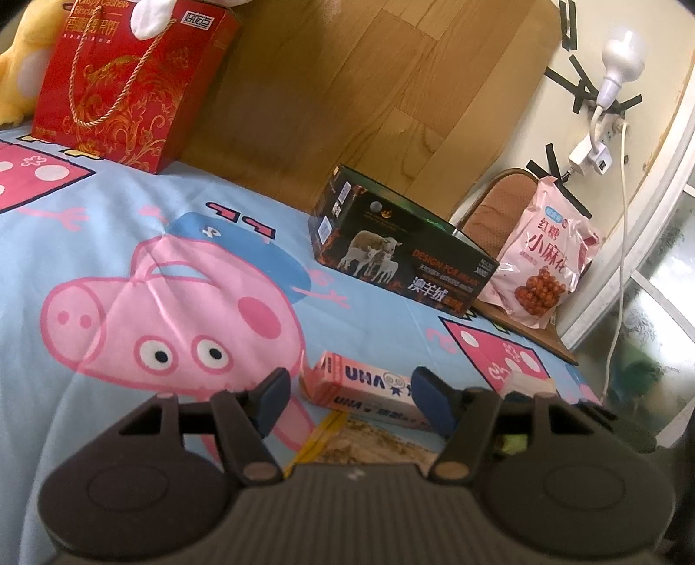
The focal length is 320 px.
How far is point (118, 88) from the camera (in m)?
0.211
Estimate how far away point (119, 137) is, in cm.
24.7
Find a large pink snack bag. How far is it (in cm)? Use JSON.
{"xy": [551, 246], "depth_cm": 44.2}
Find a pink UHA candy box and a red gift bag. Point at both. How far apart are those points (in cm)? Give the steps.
Pink UHA candy box: at (341, 383), depth ≈ 16.2 cm
Red gift bag: at (119, 97), depth ≈ 20.8 cm
Difference in the image plane ≈ 33.2 cm
Depth difference = 20.8 − 16.2 = 4.6 cm
Total distance = √(difference in the image plane² + depth difference²) = √(33.2² + 4.6²) = 33.5 cm
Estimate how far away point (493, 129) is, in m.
0.405
